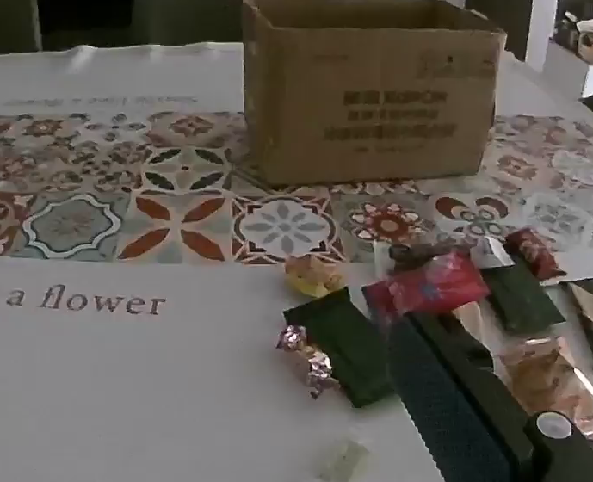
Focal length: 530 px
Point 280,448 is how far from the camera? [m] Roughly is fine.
0.28
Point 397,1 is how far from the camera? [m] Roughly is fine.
0.54
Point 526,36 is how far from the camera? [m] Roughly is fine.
2.77
